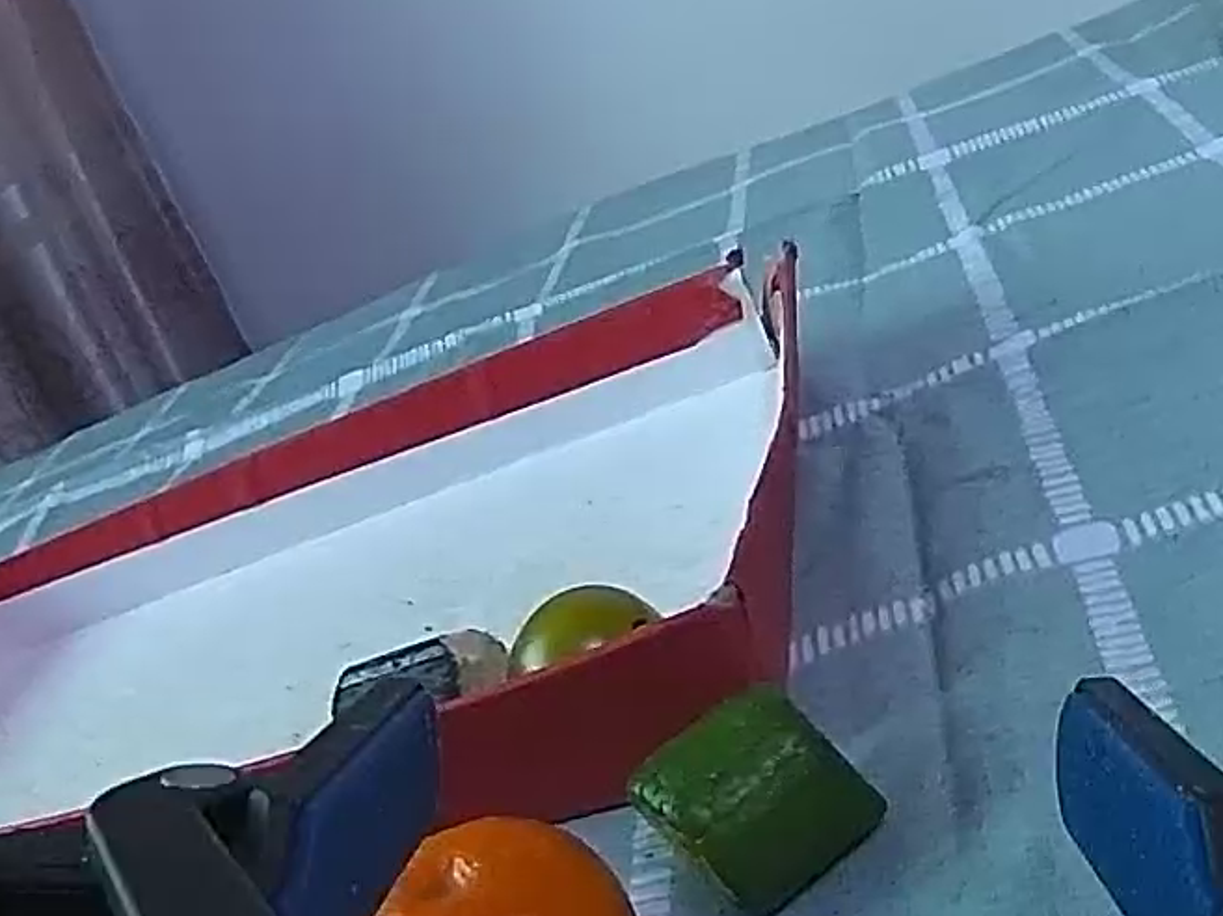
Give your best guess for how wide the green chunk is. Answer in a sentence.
I'd estimate 1.2 in.

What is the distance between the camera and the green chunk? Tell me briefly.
Close to 8.0 in.

